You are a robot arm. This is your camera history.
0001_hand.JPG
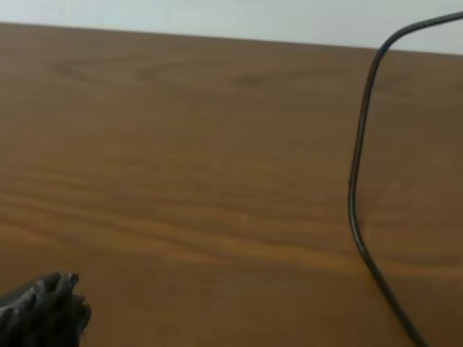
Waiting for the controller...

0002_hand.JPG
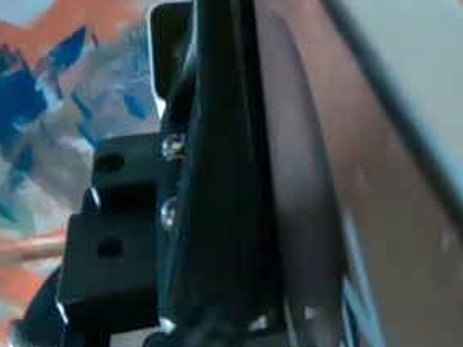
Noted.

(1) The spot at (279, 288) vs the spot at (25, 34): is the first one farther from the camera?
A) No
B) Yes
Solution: A) No
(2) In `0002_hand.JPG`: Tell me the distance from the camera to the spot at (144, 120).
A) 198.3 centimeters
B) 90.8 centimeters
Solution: B) 90.8 centimeters
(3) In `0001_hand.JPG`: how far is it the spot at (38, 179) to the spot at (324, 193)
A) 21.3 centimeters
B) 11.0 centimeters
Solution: A) 21.3 centimeters
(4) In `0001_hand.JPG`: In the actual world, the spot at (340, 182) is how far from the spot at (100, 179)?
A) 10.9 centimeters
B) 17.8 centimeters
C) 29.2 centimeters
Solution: B) 17.8 centimeters
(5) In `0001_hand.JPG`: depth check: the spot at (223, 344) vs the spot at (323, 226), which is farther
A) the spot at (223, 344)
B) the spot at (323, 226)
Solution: B) the spot at (323, 226)
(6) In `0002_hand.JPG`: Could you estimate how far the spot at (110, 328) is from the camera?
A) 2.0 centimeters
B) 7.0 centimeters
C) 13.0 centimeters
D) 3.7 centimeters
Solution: C) 13.0 centimeters
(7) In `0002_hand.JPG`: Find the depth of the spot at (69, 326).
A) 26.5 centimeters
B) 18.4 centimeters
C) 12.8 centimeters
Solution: C) 12.8 centimeters
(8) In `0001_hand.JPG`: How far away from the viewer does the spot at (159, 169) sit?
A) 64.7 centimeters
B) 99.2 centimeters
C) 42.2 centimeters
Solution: C) 42.2 centimeters
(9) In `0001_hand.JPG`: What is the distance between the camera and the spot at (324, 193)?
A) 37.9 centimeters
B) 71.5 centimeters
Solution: A) 37.9 centimeters
